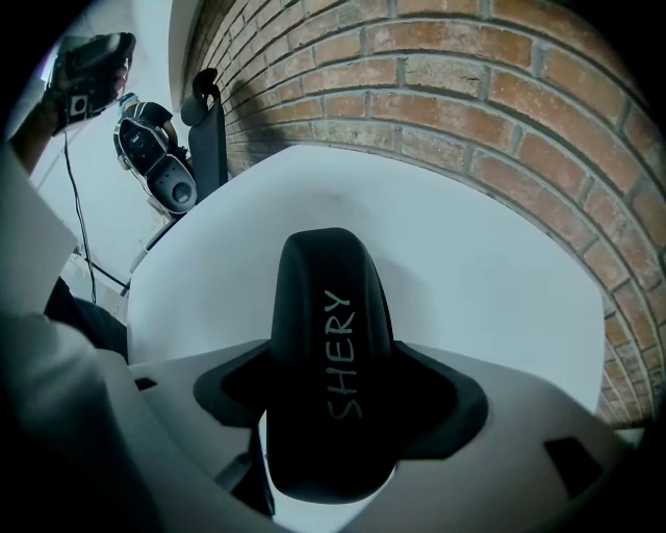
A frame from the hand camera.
Checking the surface at x=387, y=251 against the surface at x=457, y=339, the farther from the camera turns out to be the surface at x=387, y=251.
Looking through the camera, the surface at x=289, y=141 is about 0.426 meters away.
Comparing how far the surface at x=402, y=125 and the surface at x=433, y=296 are from the camera, the nearer is the surface at x=433, y=296.
Of the surface at x=438, y=161 and the surface at x=421, y=332, the more distant from the viewpoint is the surface at x=438, y=161.
distance from the surface at x=289, y=141 to the surface at x=402, y=125 is roughly 0.385 meters
